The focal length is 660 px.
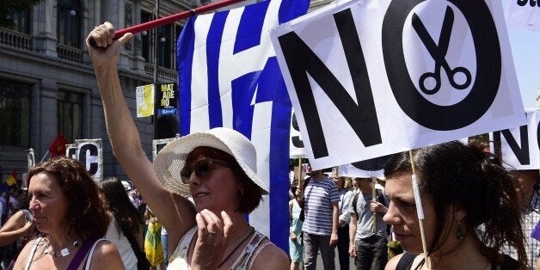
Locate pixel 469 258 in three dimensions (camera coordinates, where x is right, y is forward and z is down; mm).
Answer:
(672, 2225, 417)

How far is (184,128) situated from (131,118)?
1370mm

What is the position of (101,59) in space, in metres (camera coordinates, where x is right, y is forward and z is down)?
(-0.72, 2.79, -0.32)

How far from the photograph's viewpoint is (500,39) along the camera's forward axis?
2678mm

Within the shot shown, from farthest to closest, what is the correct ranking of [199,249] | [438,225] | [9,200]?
[9,200] → [438,225] → [199,249]

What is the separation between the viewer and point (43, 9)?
24.9m

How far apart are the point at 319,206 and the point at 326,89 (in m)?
6.23

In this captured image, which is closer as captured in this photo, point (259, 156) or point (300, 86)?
point (300, 86)

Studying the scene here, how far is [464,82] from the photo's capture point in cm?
266

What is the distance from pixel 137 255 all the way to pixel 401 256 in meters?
2.81

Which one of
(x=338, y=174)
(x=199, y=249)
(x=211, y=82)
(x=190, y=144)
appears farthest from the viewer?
(x=338, y=174)

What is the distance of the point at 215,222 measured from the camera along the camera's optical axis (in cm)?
177

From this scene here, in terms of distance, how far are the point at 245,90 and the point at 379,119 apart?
1.35 m

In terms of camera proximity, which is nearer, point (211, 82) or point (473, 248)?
point (473, 248)

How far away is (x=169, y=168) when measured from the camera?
2777mm

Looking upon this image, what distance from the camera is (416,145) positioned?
2.52 m

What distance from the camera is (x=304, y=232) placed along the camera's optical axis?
9109 millimetres

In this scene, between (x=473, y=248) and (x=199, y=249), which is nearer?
(x=199, y=249)

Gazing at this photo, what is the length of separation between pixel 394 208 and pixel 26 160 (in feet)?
77.5

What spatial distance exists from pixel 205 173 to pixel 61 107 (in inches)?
985

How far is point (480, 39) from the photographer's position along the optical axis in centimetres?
270

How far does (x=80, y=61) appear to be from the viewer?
2723cm

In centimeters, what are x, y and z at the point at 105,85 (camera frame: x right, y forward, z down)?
(-70, 280, -21)
